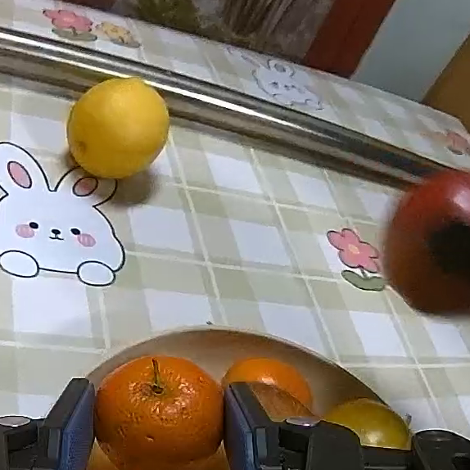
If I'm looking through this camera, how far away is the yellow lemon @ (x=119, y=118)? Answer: 12.4 inches.
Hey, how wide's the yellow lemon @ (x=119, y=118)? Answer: 2.1 inches.
